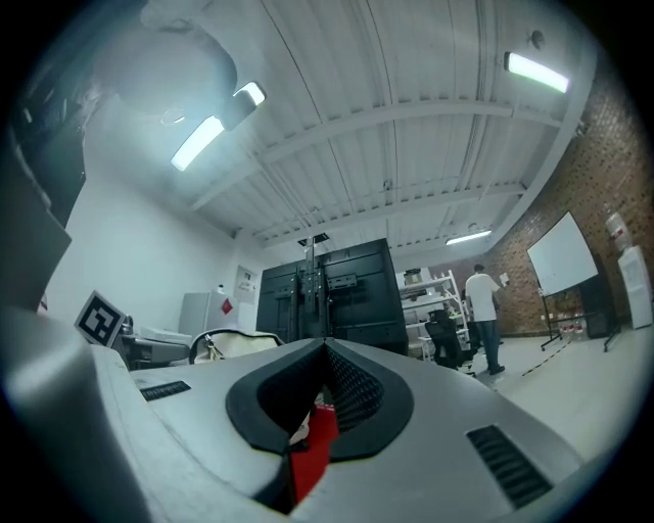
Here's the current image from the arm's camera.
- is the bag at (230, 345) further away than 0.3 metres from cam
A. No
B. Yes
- B
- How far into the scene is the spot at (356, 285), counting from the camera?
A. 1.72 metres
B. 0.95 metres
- B
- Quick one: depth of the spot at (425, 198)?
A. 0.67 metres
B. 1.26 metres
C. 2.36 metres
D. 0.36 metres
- C
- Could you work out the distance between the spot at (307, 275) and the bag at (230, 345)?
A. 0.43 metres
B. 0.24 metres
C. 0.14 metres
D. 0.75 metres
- D
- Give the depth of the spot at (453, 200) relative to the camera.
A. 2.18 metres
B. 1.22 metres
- A
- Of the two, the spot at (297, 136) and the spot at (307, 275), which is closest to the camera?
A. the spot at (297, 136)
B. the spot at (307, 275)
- B
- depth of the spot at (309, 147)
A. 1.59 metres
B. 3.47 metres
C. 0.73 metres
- A
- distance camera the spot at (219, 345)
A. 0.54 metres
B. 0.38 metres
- B
